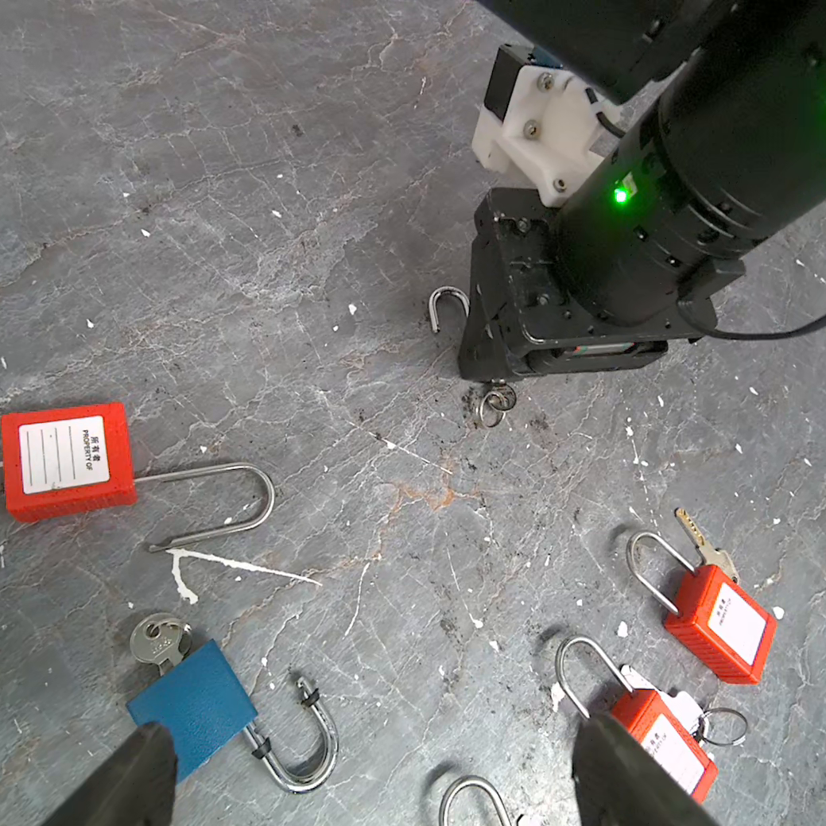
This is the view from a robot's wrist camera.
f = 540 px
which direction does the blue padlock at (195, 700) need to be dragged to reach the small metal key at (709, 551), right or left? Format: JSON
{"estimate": "right"}
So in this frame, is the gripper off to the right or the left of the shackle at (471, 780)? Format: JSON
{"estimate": "left"}
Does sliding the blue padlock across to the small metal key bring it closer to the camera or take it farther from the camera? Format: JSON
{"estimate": "farther"}
